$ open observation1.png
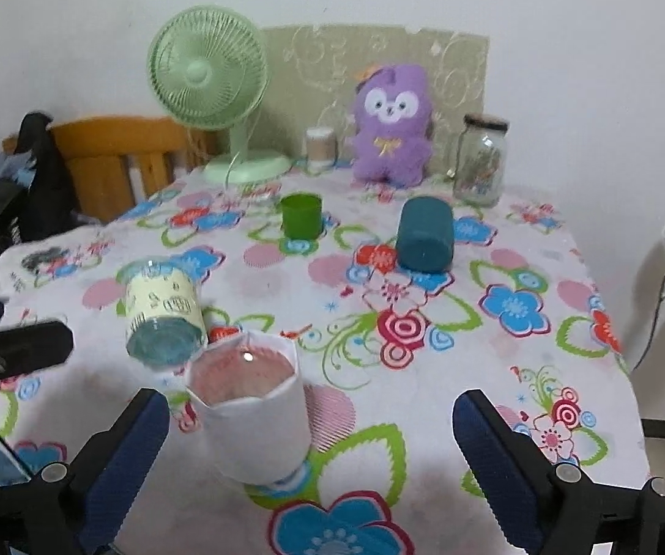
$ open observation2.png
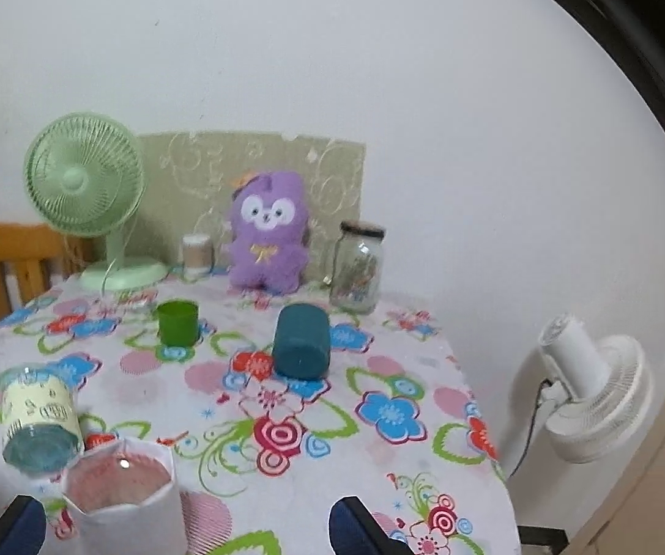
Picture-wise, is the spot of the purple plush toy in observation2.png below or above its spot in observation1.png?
below
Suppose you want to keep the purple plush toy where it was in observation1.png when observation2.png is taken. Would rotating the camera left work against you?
no
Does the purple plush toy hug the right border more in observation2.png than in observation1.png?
no
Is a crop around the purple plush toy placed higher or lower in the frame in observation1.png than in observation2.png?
higher
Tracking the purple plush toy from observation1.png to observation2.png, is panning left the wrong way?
no
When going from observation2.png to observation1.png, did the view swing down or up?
down
